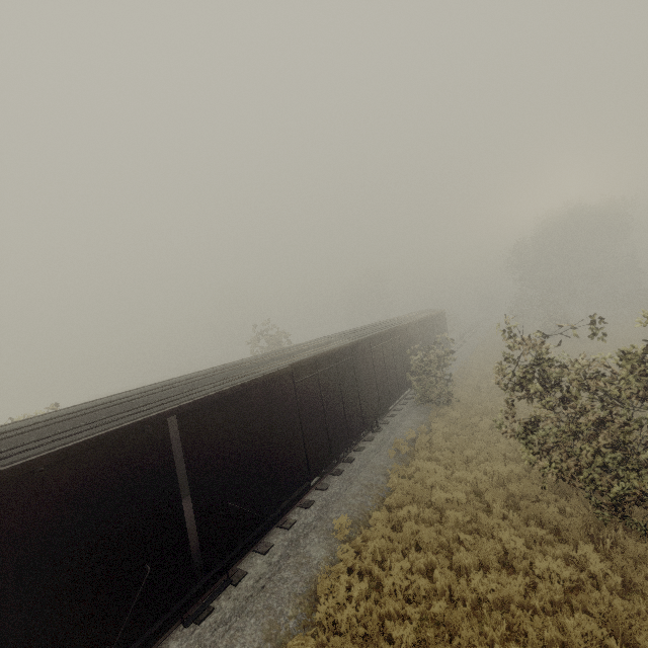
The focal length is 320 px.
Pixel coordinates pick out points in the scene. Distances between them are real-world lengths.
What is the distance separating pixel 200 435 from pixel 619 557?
364 inches

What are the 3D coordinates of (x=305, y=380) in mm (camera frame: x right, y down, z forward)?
(-593, 1778, 10250)

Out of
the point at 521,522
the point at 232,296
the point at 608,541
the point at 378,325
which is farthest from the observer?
the point at 232,296

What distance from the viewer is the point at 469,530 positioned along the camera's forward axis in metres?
9.00

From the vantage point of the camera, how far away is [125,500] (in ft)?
18.0

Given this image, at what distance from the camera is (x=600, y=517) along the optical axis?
7.54 metres

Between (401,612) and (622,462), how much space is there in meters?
5.96

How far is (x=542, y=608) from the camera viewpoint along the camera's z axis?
6.62m

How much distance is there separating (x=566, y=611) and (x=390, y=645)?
11.9 ft

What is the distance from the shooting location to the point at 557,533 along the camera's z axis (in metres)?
8.66

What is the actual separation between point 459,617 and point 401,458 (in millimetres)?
7182

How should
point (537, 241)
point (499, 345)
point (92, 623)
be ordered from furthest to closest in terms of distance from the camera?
1. point (537, 241)
2. point (499, 345)
3. point (92, 623)

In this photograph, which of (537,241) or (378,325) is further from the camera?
(537,241)

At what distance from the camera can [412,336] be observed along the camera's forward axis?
20188mm

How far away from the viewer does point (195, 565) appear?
6.91 m

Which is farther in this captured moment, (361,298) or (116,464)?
(361,298)

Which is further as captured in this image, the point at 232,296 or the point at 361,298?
the point at 232,296

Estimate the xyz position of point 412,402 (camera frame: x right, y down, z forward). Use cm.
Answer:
(535, 474, 1958)

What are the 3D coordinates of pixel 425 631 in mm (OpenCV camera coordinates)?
(2063, 6232, 6570)

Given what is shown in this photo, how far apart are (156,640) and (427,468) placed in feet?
30.5

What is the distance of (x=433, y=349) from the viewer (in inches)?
719
